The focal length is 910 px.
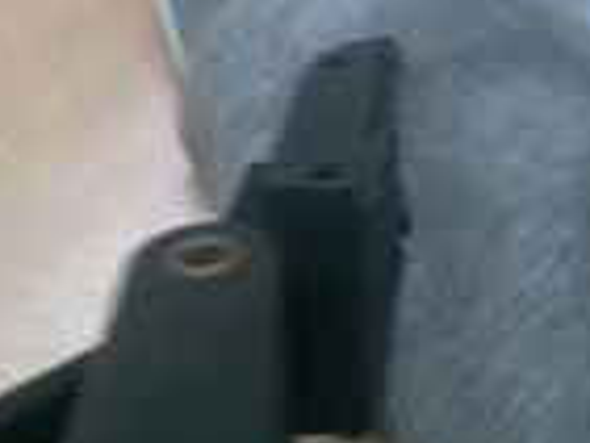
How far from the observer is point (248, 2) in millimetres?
139

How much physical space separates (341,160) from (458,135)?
39 mm

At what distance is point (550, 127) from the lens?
0.118 meters

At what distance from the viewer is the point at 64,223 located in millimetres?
142

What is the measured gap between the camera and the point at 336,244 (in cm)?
8.1

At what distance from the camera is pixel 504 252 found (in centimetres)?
10.9

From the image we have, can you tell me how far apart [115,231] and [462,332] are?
5.8cm

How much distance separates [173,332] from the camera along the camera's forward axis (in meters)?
0.070

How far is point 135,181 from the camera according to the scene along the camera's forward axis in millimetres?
143

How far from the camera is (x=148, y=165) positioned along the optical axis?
14.3cm

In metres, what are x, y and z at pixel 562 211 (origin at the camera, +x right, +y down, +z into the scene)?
(0.034, -0.001, 0.112)

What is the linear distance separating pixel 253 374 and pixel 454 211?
55 millimetres

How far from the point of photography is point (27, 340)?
137 millimetres

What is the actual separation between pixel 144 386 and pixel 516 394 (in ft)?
0.169

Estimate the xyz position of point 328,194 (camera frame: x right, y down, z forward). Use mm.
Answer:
(3, -2, 81)

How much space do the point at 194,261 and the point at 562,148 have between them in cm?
5.9

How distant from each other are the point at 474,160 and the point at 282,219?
0.043 m

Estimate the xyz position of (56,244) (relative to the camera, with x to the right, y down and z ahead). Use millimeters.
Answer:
(-33, 3, 141)
